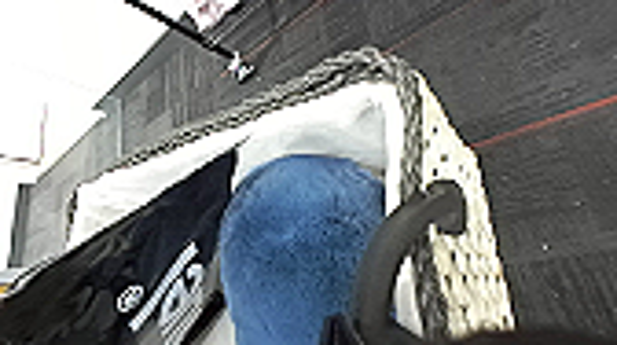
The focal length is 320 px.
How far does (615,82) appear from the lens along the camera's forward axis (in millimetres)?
558

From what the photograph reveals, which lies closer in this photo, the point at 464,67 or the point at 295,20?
the point at 464,67

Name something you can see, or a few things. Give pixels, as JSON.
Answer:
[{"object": "basket", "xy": [468, 269]}, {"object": "black printed pack", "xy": [137, 266]}]

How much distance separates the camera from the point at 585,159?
568 millimetres

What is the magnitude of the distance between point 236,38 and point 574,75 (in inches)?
41.06

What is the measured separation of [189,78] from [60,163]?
1.51 meters

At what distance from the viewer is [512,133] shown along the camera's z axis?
0.64 m

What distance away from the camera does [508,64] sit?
66.5cm

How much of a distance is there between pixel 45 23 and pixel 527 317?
1.79 metres

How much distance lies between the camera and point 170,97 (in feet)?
4.87

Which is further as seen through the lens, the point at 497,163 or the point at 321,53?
the point at 321,53

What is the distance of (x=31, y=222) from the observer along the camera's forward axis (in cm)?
245.4

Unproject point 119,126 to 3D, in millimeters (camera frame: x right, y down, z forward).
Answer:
(-984, -267, 1744)

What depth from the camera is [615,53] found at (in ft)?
1.85

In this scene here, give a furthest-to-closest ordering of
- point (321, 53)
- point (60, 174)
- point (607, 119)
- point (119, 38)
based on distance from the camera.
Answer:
point (60, 174)
point (119, 38)
point (321, 53)
point (607, 119)

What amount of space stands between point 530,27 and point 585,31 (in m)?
0.09

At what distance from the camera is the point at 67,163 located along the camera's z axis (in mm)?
2162

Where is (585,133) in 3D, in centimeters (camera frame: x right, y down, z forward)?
(51.4, -7.5, 57.2)
